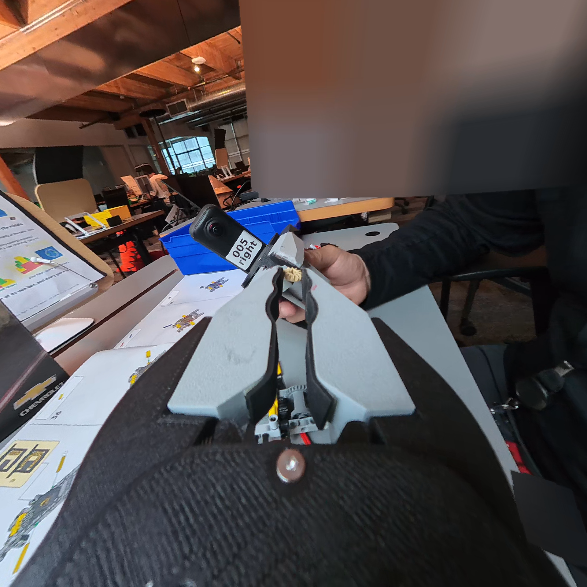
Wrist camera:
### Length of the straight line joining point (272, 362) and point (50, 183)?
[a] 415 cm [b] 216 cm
[b] 216 cm

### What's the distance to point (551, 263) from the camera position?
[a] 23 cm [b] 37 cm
[a] 23 cm

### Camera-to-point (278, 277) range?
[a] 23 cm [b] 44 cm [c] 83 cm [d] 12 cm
[d] 12 cm

